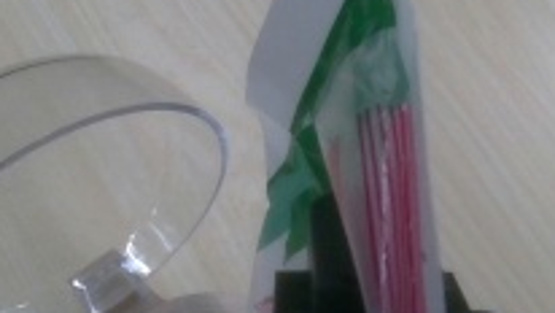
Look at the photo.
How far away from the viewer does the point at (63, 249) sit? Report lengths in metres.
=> approx. 0.259 m
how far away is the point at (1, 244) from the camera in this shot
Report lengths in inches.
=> approx. 10.1 in
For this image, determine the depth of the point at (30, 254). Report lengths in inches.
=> approx. 10.1 in
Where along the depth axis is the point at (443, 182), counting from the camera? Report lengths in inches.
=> approx. 11.9 in
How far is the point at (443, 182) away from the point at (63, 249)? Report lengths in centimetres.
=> approx. 18.8 cm
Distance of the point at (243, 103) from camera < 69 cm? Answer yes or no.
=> yes
